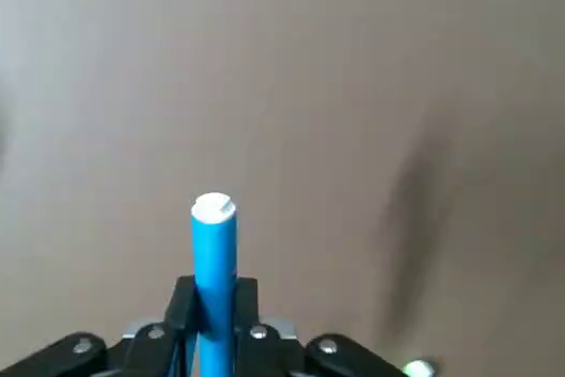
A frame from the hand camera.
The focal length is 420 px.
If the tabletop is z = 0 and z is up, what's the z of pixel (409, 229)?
about 0.0 cm

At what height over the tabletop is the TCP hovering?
about 10.3 cm

